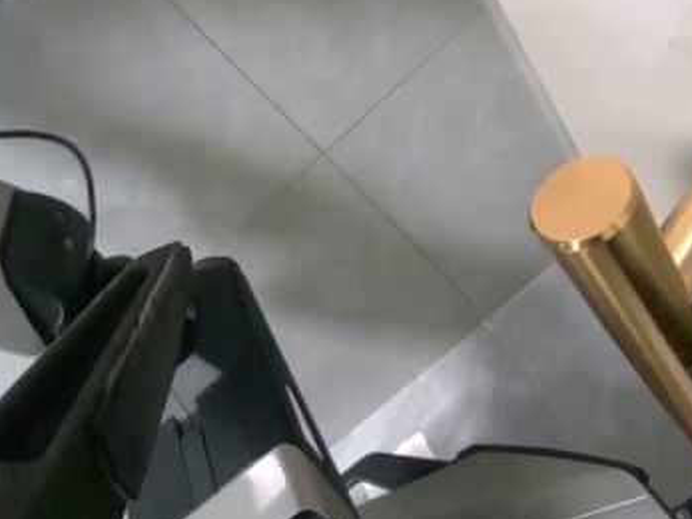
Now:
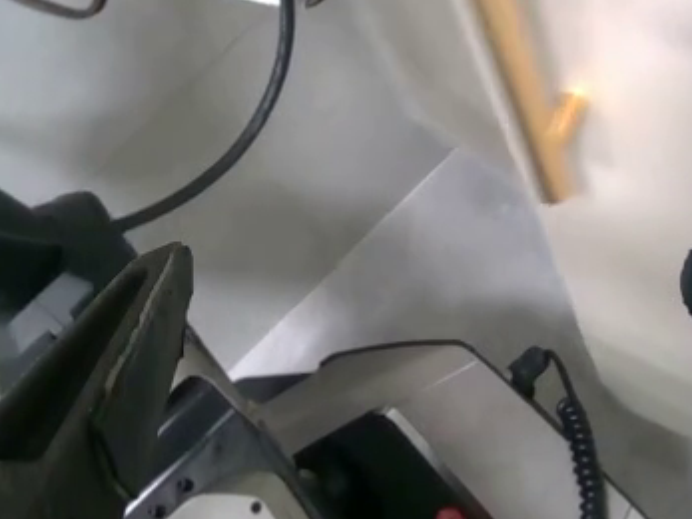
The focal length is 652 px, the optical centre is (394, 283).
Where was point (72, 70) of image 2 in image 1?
[212, 142]
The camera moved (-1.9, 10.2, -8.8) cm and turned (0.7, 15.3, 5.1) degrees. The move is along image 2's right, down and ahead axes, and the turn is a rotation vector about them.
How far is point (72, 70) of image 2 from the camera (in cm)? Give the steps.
Match in image 1: (212, 142)
Lens distortion: small
Without the rotation = (212, 142) rotated by (-0.7, -15.3, -5.1) degrees = (-9, 160)
Shift in y = 160 − 70 = 90 px
Pixels from centre = 160 − 283 = -123 px
Depth = (focal length × move down − pixels from centre × move ahead) / shift = (652 × 10.2 − (-123) × (-8.8)) / 90 = (6650.4 − 1082.4) / 90 = 5568 / 90 = 61.9 cm
